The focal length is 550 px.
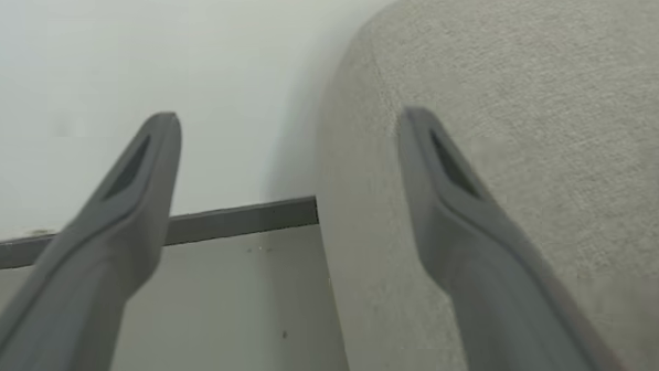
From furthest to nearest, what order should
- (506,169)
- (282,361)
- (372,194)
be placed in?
(282,361), (372,194), (506,169)

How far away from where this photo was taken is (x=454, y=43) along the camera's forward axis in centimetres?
30.4

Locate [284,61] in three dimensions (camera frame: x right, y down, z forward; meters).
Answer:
(-0.039, -0.109, 0.468)

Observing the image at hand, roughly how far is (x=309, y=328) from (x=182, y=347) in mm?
129

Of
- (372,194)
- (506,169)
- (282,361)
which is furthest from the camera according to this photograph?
(282,361)

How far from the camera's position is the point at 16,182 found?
524mm

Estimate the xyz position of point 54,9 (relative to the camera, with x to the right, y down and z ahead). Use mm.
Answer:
(-215, -137, 392)

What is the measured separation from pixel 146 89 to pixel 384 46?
0.783 ft

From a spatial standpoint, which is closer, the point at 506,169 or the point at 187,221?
the point at 506,169

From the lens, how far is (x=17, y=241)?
587 millimetres

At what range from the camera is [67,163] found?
20.31 inches

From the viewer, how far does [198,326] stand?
1.895 feet

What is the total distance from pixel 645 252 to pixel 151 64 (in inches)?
14.79

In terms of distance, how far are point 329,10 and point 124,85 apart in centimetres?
19.1

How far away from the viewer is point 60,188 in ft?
1.773

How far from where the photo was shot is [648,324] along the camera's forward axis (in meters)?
0.196

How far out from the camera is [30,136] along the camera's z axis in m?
0.481

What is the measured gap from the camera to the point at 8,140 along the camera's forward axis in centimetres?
48.1

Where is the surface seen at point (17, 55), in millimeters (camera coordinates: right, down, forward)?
(-259, -106, 416)

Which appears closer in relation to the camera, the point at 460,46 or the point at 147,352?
the point at 460,46

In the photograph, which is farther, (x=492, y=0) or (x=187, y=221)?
(x=187, y=221)

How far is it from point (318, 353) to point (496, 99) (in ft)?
1.211

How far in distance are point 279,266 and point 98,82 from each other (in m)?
0.287
